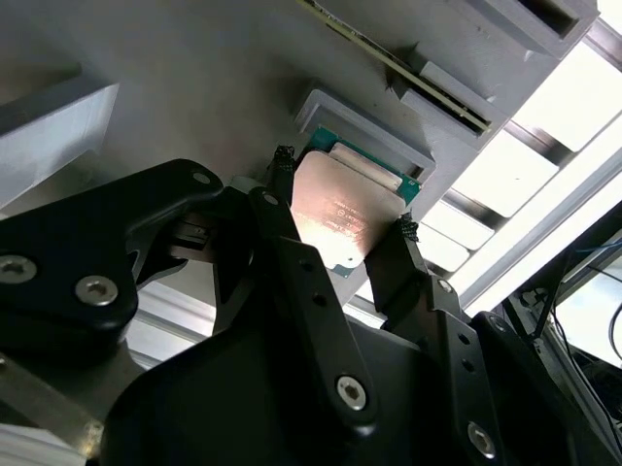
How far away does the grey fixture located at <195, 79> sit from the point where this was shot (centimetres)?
15.0

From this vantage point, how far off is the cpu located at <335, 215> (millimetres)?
143

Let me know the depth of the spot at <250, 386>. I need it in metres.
0.065

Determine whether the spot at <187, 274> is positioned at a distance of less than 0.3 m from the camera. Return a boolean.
True

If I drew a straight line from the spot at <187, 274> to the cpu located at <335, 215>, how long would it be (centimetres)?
10.2

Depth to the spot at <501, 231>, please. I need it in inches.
7.5

